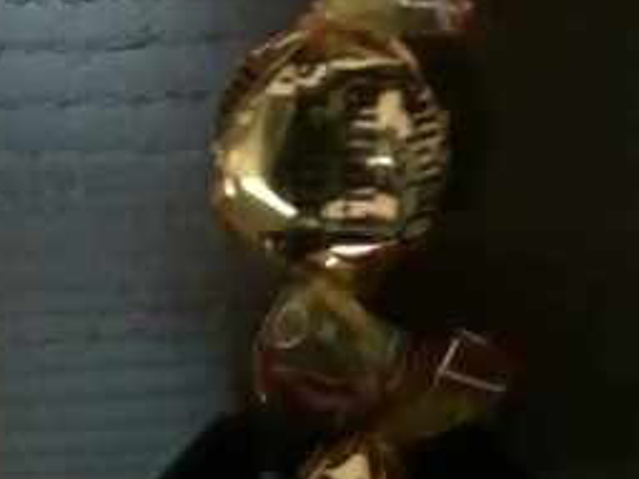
Input: how far is the spot at pixel [26, 166] from the gold twist-wrapped candy @ [327, 161] in real life
Output: 3.8cm
Input: how far is the spot at pixel [88, 410] from the spot at pixel [306, 134] in real life
Output: 5.0cm
Input: how far is the spot at pixel [159, 109] from the spot at pixel [251, 109] in real life
Output: 2.1cm
Input: how far is the spot at pixel [550, 126] from the spot at pixel [615, 73] in real life
Output: 0.8cm
Input: What's the z-distance of the gold twist-wrapped candy @ [327, 161] from the camera?
Output: 6.8cm
Input: the depth at the spot at pixel [306, 134]?
Output: 6.7cm
Input: So how far away from us is the spot at pixel [159, 109] in this picture?
Output: 8.5cm
